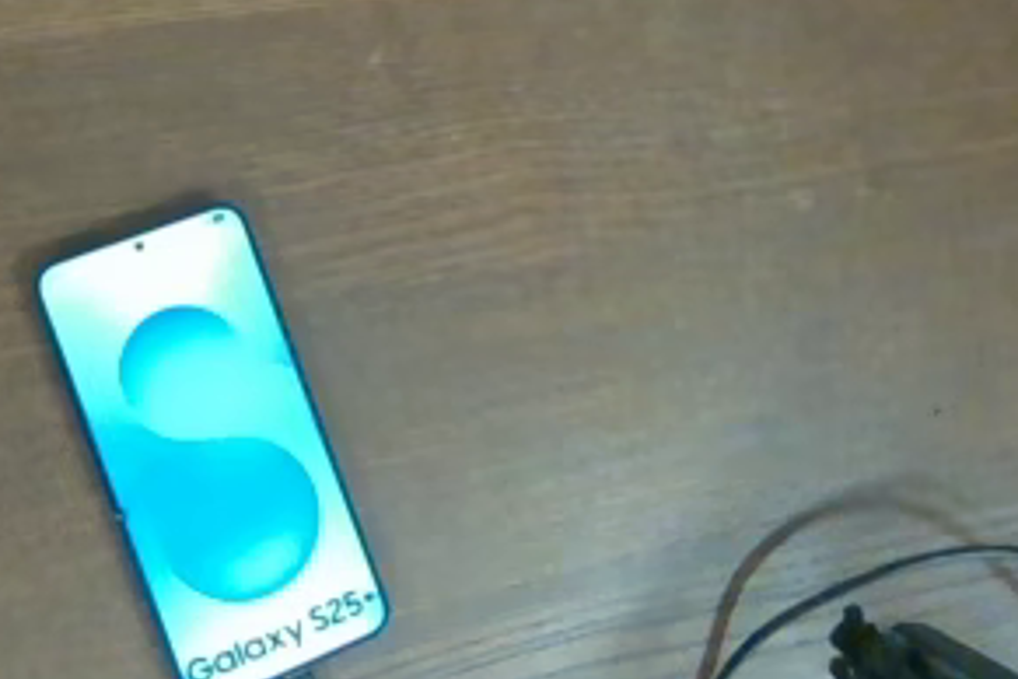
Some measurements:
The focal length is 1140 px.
Do you know how wide the phone is, in cm? Answer: Approximately 7.4 centimetres.
Estimate depth: the phone. I need it in cm. Answer: About 38.4 centimetres from the camera.
So how long's the phone, in cm? Answer: 15.5 centimetres, roughly.
